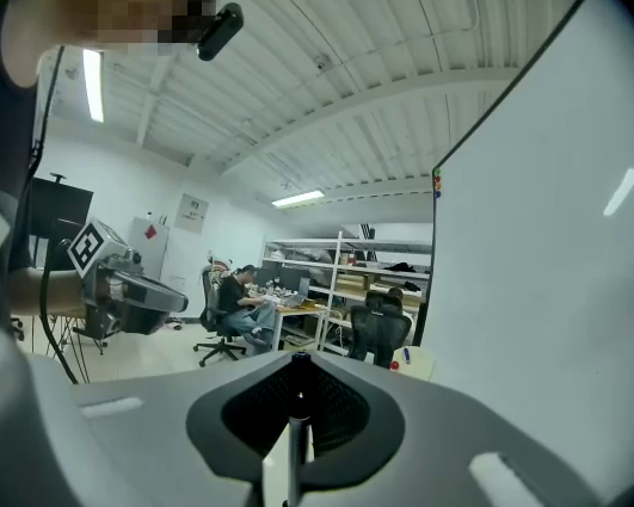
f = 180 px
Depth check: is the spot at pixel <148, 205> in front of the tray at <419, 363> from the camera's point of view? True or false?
False
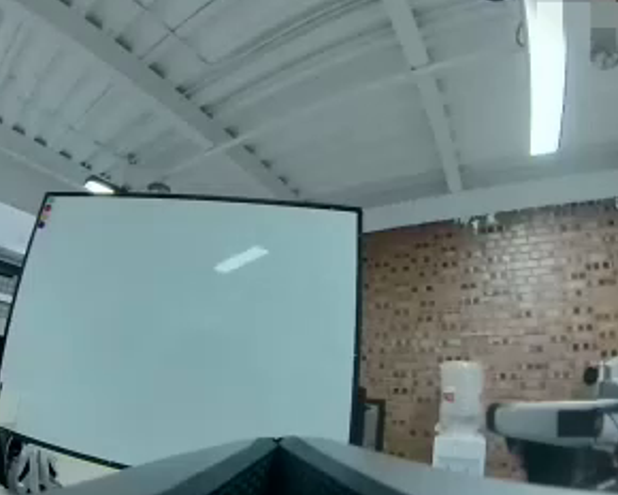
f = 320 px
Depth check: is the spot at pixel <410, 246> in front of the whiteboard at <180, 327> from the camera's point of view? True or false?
False
